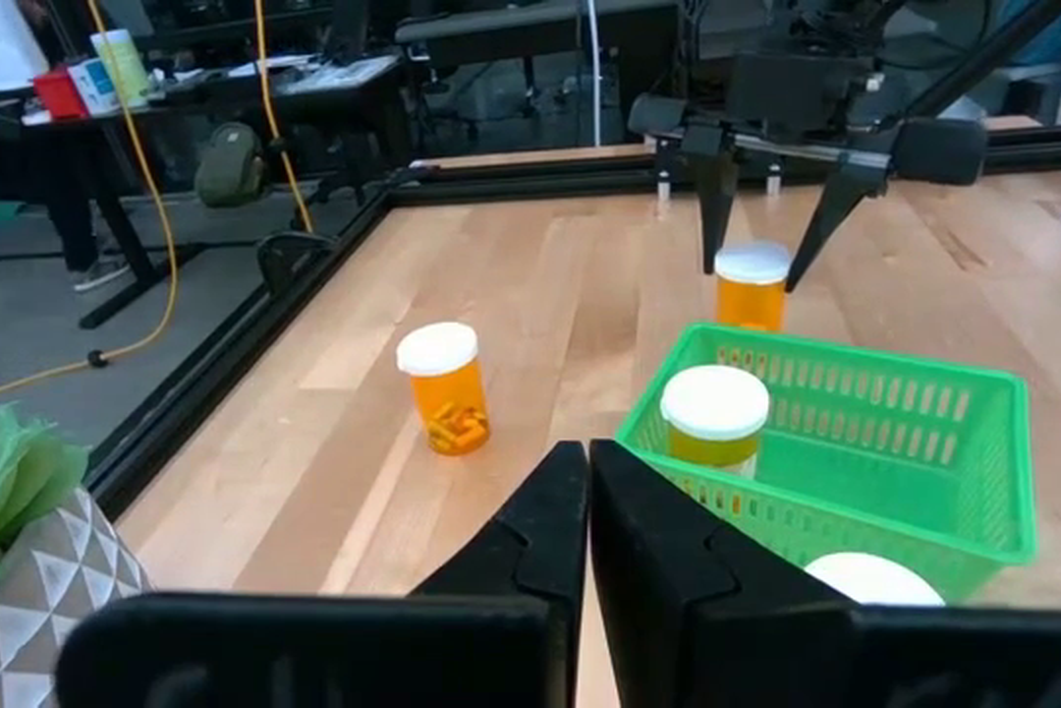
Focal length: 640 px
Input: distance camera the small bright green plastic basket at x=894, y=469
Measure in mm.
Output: The depth is 319 millimeters.
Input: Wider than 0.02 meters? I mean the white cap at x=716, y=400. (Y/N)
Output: Y
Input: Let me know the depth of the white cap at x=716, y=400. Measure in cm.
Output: 27.9 centimeters or so.
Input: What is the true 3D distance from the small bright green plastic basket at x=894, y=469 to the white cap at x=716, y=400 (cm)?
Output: My estimate is 11.7 centimeters.
